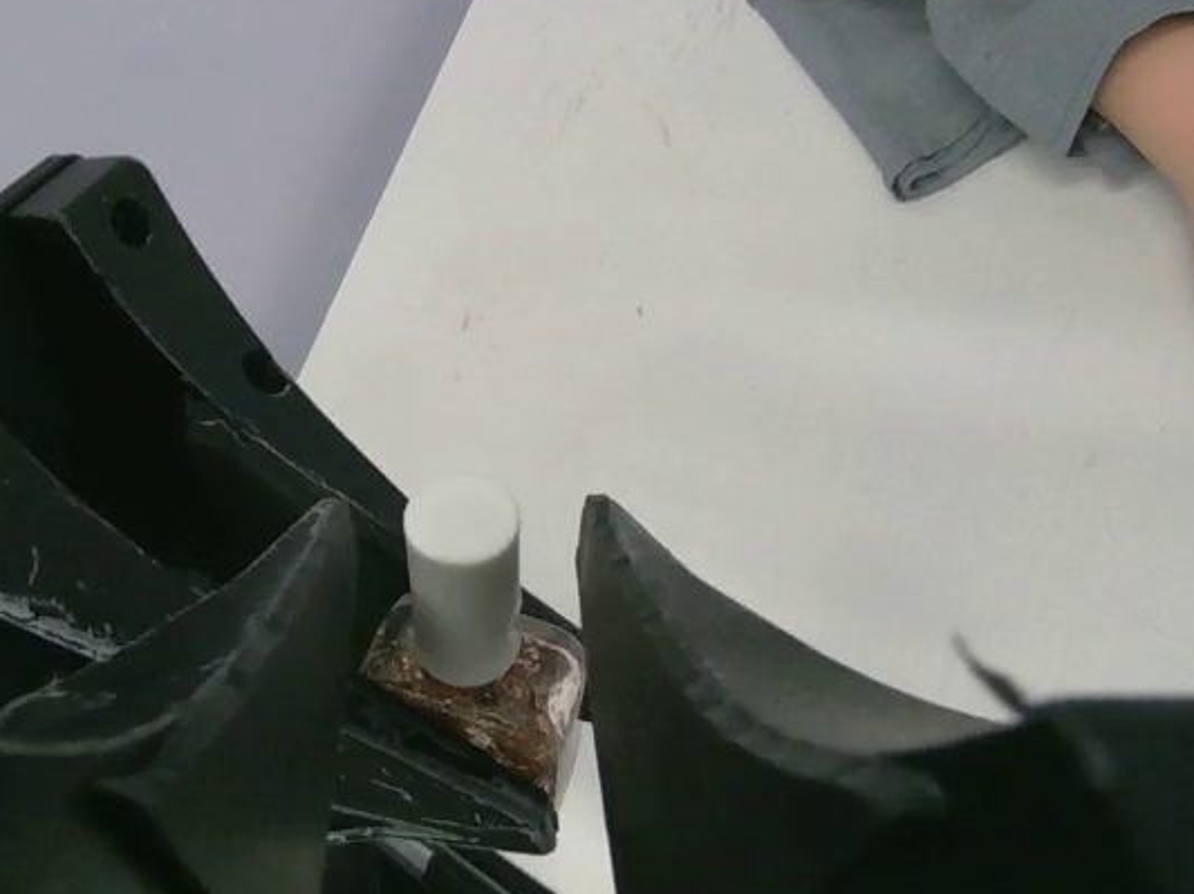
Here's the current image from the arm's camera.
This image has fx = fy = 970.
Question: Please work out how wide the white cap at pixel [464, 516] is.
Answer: About 15 mm, judging by the image.

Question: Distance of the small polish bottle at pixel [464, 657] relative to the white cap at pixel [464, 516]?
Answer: Roughly 25 mm in a straight line.

